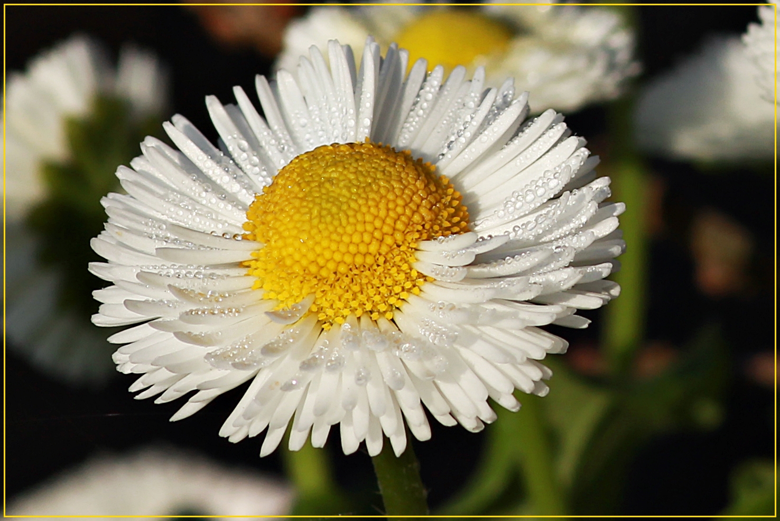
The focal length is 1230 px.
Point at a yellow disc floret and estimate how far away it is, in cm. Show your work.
Position in the image: (349, 228)
Edges: (249, 267), (453, 189)
Apparent size = sqrt((453 - 249)**2 + (267 - 189)**2) = 218 px
Real size ~ 1.1 cm
Depth = focal length * real size / apparent size = 1230 * 1.1 / 218 = 6.2 cm
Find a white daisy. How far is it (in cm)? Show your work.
Position in the image: (355, 252)
Edges: (98, 294), (620, 212)
Apparent size = sqrt((620 - 98)**2 + (294 - 212)**2) = 528 px
Real size ~ 2.6 cm
Depth = focal length * real size / apparent size = 1230 * 2.6 / 528 = 6.1 cm
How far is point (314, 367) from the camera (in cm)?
5.7
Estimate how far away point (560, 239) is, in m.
0.059
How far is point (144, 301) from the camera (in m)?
0.059
